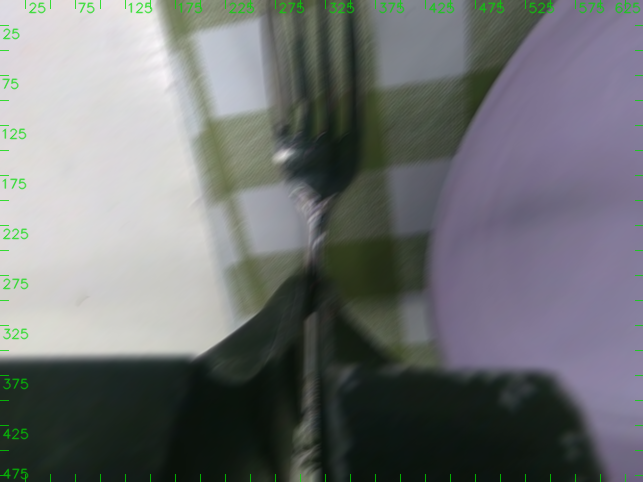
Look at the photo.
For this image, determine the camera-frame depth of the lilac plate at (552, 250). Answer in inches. 5.2 in.
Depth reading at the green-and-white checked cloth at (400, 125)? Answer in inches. 4.8 in.
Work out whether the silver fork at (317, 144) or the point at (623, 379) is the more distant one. The point at (623, 379).
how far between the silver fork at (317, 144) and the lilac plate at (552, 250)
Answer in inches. 3.3 in.
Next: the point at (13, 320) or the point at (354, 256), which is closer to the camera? The point at (354, 256).
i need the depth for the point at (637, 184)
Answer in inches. 4.7 in.
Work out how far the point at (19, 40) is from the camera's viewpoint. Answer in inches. 4.7 in.
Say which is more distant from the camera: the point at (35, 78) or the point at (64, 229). The point at (64, 229).
